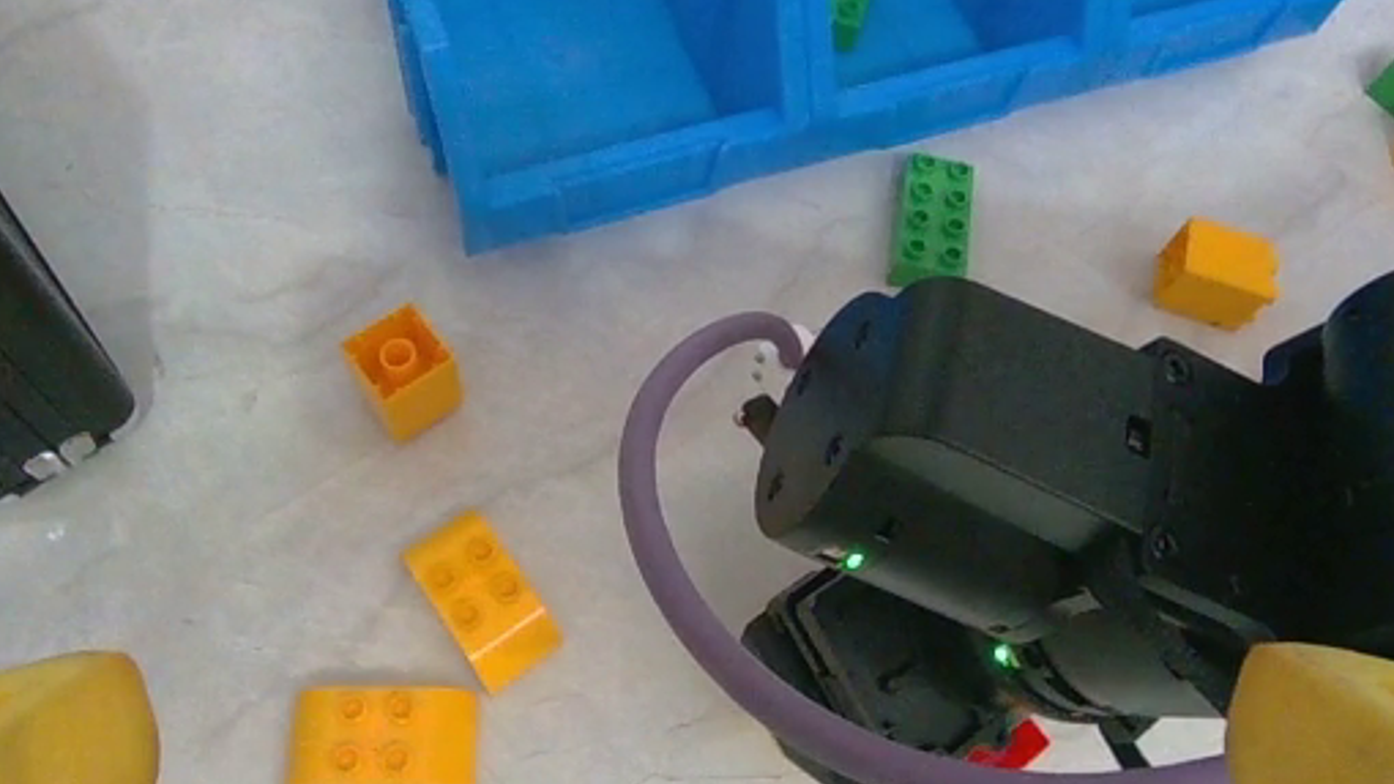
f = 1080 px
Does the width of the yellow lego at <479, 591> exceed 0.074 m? No.
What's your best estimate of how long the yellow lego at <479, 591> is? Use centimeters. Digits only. 5.9
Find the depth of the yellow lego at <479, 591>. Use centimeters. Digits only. 38.1
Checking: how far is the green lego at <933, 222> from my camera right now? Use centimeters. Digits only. 48.2
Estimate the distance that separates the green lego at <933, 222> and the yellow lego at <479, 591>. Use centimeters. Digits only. 25.2
